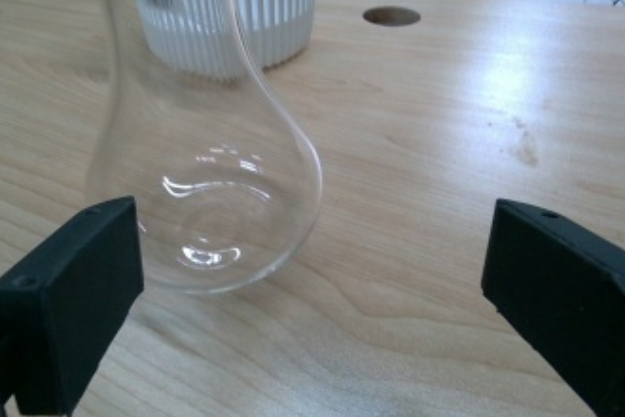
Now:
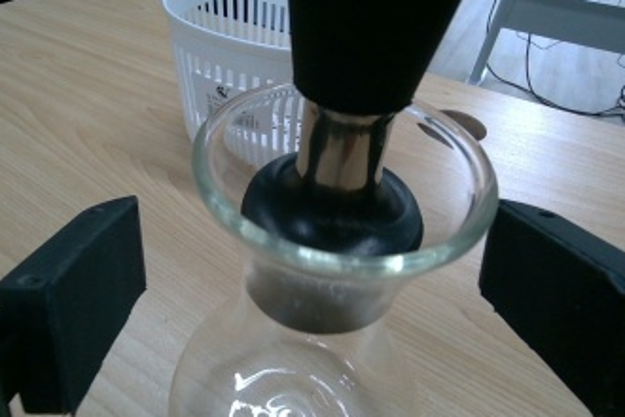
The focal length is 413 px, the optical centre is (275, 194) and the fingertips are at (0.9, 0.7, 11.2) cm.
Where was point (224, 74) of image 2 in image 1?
out of view
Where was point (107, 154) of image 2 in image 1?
[52, 71]
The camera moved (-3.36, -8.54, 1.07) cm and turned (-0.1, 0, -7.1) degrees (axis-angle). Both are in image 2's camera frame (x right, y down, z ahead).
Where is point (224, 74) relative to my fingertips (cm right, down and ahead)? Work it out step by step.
In image 1: out of view, so can't triangulate
Depth ≈ 23.0 cm
Right of the camera = (x - centre x) * depth / focal length = (224 - 275) * 23.0 / 413 = -2.8 cm
Down from the camera = (y - centre y) * depth / focal length = (74 - 194) * 23.0 / 413 = -6.7 cm
Offset = (right, down, depth) - fingertips = (-2.8, -6.7, 23.0) - (0.9, 0.7, 11.2) = (-3.7, -7.4, 11.8) cm
Between the fingers? no
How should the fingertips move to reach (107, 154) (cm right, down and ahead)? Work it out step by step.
In image 1: (52, 71)
Lens distortion: small
Without the rotation = (52, 71) rotated by (0.1, 0, 7.1) degrees = (69, 44)
Shift in y = 44 - 154 = -110 px
Pixels from centre = 44 - 194 = -150 px
Depth = (focal length * move down - pixels from centre * move ahead) / shift = (413 * (-8.54) - (-150) * 1.07) / (-110) = (-3527.02 - (-160.5)) / (-110) = -3366.52 / (-110) = 30.6 cm
Right of the camera ≈ -12.6 cm
Down from the camera ≈ -3.0 cm
Offset = (right, down, depth) - fingertips = (-12.6, -3.0, 30.6) - (0.9, 0.7, 11.2) = (-13.5, -3.7, 19.4) cm
Between the fingers? no
